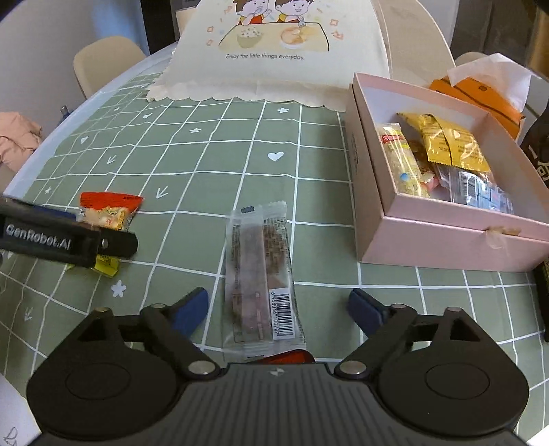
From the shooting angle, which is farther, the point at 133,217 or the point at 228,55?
the point at 228,55

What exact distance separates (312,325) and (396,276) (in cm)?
7.0

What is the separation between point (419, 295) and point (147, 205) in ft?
0.757

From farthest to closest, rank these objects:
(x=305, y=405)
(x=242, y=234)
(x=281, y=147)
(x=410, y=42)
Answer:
(x=410, y=42), (x=281, y=147), (x=242, y=234), (x=305, y=405)

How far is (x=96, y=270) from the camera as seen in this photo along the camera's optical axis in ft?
0.537

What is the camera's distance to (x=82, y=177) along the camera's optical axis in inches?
9.25

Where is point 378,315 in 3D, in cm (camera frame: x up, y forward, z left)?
(-3.3, 9.4, -4.1)

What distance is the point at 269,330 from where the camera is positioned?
14.6cm

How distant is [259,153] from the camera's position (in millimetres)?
243

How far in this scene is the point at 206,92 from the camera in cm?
33.1

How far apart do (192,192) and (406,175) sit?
179 mm

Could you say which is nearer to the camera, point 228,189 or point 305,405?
point 305,405

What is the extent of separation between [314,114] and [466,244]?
23.4 centimetres

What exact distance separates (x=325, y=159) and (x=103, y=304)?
23.1 cm

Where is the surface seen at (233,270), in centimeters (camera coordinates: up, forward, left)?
(-2.5, 16.9, 2.9)

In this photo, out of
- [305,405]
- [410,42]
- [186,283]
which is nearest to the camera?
[305,405]

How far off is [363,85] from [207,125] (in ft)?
0.612

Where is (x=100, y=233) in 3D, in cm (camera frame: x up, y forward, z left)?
(0.0, 11.9, 10.0)

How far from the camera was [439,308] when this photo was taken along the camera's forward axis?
149 mm

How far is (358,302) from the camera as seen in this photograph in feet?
0.381

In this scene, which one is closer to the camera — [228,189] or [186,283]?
[186,283]

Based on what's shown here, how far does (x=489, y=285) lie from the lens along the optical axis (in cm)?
15.6

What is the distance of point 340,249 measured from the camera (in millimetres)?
180
